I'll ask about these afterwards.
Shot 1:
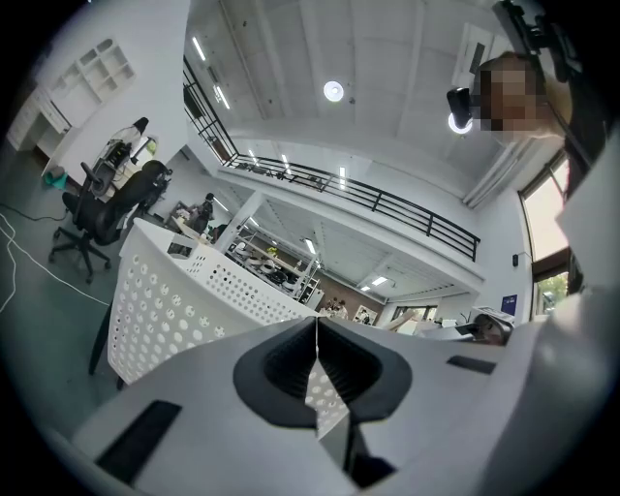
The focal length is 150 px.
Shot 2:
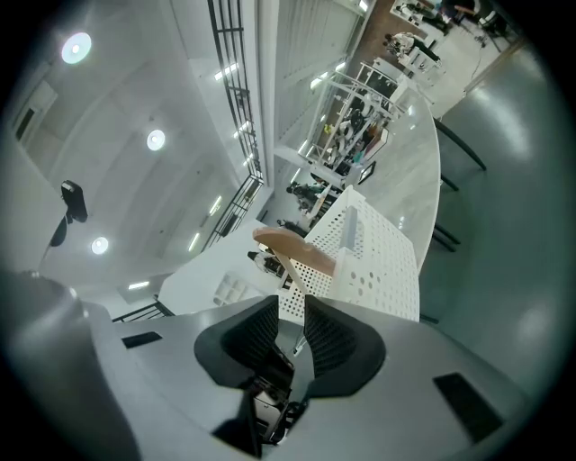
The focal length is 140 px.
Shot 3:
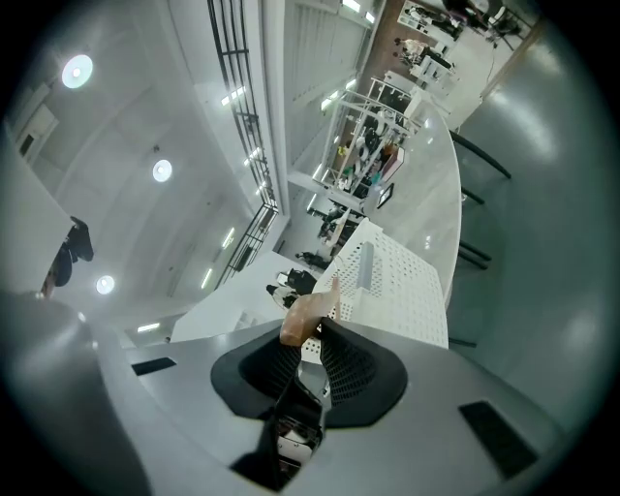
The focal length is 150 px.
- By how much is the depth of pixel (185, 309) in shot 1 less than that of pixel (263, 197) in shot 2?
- 5.29 meters
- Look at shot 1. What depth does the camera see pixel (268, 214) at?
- 4.87 meters
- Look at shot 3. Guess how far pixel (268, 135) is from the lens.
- 2.37 meters
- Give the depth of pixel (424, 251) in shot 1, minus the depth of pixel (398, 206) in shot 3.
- 1.77 meters
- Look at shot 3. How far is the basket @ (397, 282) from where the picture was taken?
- 0.20 meters
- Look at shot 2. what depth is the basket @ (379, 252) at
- 0.19 meters
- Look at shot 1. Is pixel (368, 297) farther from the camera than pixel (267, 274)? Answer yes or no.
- yes
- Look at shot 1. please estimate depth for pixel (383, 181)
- 3.64 meters
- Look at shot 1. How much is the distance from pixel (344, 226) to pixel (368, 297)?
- 4.47 meters
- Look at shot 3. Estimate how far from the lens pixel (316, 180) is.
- 3.38 meters
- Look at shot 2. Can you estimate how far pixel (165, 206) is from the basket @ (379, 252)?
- 6.15 meters
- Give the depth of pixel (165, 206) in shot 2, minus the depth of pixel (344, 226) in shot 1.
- 1.16 meters
